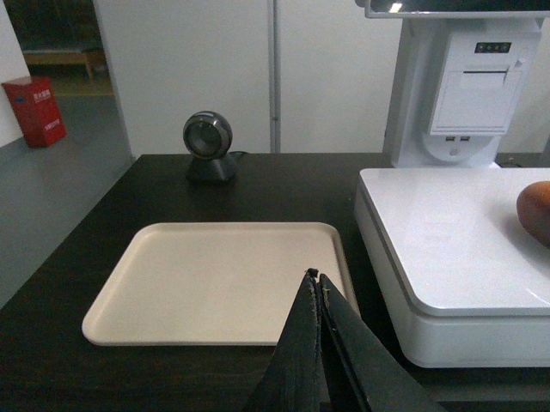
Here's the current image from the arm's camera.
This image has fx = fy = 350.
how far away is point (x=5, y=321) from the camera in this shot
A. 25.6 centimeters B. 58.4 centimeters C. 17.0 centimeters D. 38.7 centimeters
D. 38.7 centimeters
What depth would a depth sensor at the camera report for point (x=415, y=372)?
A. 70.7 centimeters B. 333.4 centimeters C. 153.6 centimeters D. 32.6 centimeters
D. 32.6 centimeters
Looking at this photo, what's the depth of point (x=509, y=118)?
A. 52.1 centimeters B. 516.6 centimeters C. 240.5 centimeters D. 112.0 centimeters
A. 52.1 centimeters
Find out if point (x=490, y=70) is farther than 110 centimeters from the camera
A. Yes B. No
B. No
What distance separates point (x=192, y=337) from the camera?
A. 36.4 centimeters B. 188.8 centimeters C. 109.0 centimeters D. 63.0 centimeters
A. 36.4 centimeters
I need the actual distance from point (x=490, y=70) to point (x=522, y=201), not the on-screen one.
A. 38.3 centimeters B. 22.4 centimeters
B. 22.4 centimeters
